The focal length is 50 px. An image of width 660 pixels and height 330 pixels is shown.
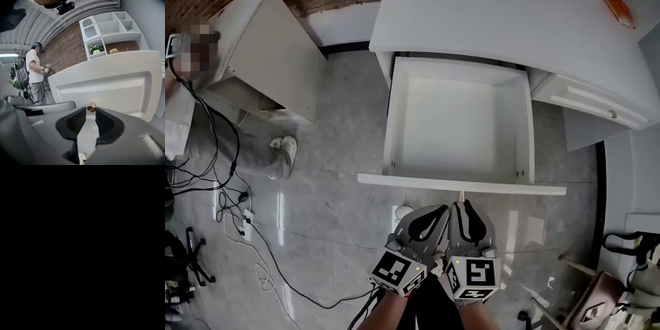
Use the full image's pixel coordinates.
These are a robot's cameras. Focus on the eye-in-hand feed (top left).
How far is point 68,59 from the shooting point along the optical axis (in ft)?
4.09

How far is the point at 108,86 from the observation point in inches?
3.74

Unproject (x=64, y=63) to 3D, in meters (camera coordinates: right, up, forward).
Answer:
(-0.519, 0.541, 1.329)

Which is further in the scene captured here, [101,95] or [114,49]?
[114,49]

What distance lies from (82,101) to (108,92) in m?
0.07

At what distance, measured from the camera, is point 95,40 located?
59.3cm

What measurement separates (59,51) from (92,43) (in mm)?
1199

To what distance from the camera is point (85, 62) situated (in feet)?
0.35

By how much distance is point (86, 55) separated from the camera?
100.9cm

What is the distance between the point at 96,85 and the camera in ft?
0.34

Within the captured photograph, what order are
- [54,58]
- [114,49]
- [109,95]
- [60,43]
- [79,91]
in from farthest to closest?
[54,58], [60,43], [114,49], [79,91], [109,95]

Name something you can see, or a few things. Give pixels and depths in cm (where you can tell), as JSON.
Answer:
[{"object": "person", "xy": [35, 74]}, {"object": "small brass knob", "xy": [91, 107]}, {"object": "brick wall", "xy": [67, 48], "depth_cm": 120.1}, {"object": "white open shelving", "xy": [106, 29]}]

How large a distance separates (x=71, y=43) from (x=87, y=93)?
4.962 ft

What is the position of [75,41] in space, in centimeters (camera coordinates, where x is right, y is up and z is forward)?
(-20.5, 104.8, 105.7)

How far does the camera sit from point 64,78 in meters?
0.13

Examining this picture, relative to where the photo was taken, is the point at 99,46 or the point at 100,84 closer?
the point at 100,84

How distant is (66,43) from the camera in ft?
3.92

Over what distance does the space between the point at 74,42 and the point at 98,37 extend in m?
0.77
